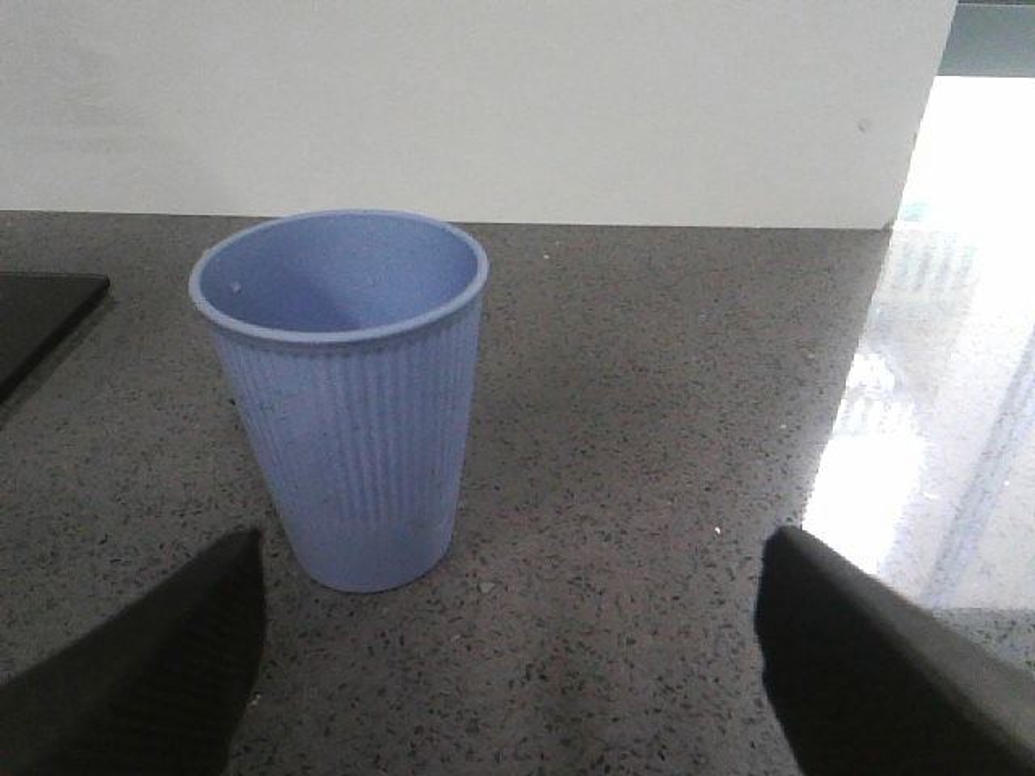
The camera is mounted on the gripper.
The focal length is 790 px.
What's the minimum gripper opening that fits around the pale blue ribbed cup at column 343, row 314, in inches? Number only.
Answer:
2.8
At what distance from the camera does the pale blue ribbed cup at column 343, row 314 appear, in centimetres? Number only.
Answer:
27.4
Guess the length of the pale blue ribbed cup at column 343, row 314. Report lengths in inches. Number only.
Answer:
4.7
